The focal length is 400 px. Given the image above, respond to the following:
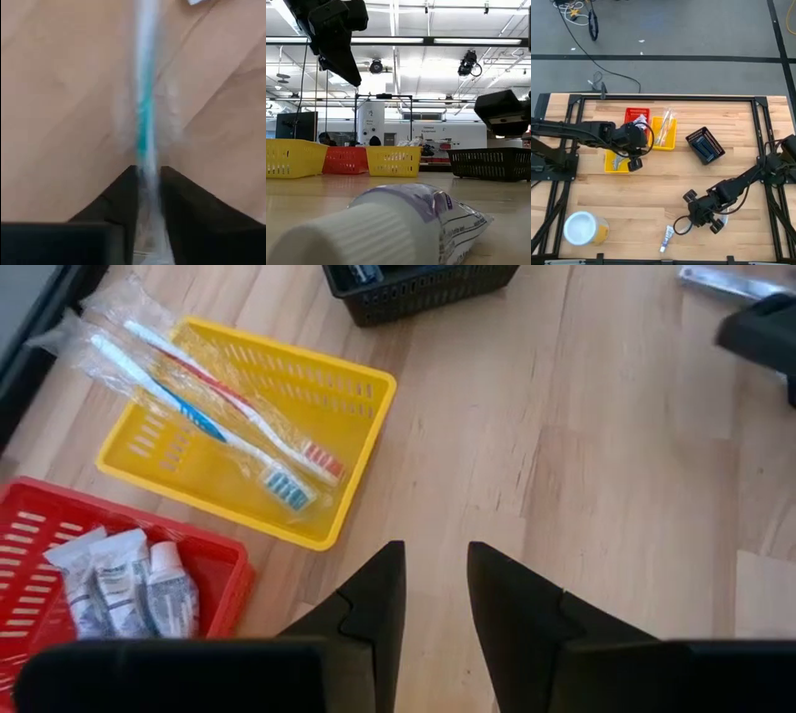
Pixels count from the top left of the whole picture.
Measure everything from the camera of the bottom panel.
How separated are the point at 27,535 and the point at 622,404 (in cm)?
40.7

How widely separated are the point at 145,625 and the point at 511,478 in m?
0.252

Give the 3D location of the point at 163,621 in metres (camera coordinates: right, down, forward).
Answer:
(-0.144, 0.078, 0.241)

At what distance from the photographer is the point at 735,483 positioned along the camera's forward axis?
0.278m

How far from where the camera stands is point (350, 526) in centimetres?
27.7

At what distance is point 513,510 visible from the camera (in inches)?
10.90

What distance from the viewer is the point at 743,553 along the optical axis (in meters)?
0.265

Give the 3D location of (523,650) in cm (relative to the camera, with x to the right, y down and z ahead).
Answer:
(2.1, 2.7, 6.9)

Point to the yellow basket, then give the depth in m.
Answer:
[249, 427], 0.261 m

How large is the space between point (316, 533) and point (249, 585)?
0.180ft

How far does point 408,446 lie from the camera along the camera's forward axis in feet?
0.958

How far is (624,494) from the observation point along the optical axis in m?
0.278

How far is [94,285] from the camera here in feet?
1.101

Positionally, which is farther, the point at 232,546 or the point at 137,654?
the point at 232,546

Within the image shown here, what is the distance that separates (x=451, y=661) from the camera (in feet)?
0.824

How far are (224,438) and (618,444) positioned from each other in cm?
27.1

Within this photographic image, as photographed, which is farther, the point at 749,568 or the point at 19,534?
the point at 749,568

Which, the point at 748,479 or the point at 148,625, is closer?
the point at 148,625
